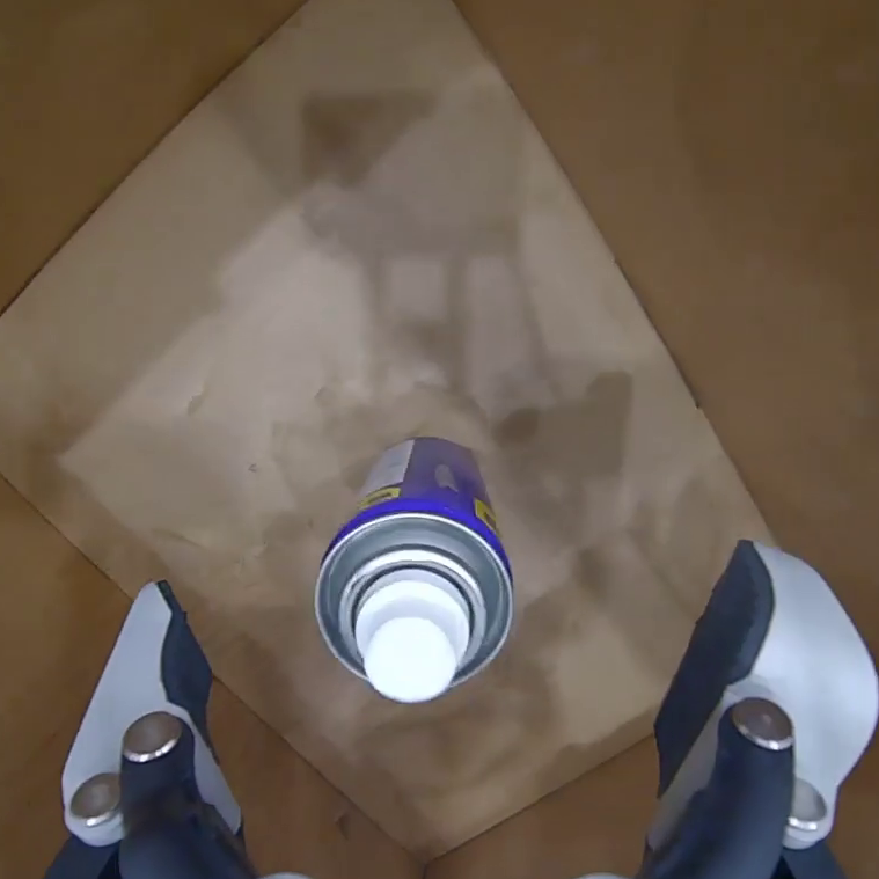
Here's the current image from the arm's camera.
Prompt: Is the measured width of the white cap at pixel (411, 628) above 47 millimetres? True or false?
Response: False.

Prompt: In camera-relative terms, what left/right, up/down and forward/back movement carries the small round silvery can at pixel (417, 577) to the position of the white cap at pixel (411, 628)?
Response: Left by 0 millimetres, down by 9 millimetres, back by 7 millimetres.

